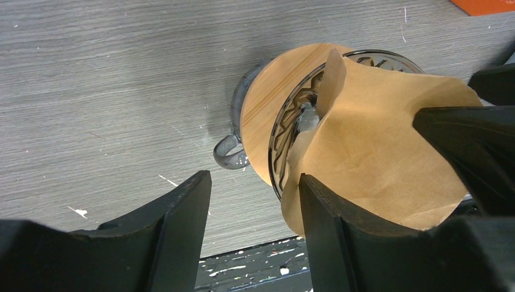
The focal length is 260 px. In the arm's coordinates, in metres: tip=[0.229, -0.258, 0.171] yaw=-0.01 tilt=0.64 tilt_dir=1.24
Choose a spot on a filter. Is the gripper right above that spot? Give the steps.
Filter: at (376, 152)
Spot straight below the gripper: (222, 127)
Gap right in the image ≈ 0.071 m
Gap up in the image ≈ 0.015 m, after correcting for the viewing angle (in raw pixels, the point is below the landing spot)
Image right, in the arm's axes = (cos(yaw), sin(yaw)) = (cos(-0.01), sin(-0.01)) = (1.000, -0.010)
Image up, in the arm's axes = (-sin(yaw), cos(yaw)) = (0.010, 1.000)
Move = gap right × image right + gap up × image up = 0.071 × (1.000, -0.010) + 0.015 × (0.010, 1.000) = (0.071, 0.014) m
Goal = tip + move = (0.229, -0.258) + (0.071, 0.014) = (0.300, -0.244) m
Length of the move = √(0.071² + 0.014²) = 0.072 m
Lined up (within 0.02 m)? 0.072 ≥ 0.02, so no
